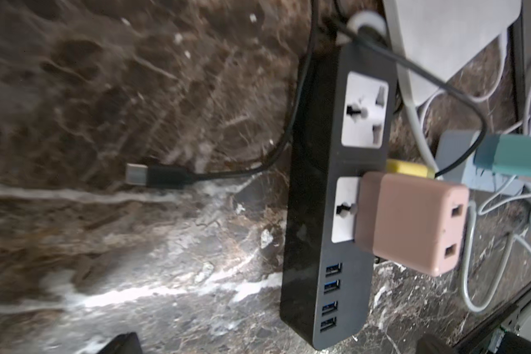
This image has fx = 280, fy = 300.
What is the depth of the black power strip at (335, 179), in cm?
13.9
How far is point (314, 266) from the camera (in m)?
0.151
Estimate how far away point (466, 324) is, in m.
0.371
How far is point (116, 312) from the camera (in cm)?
12.4
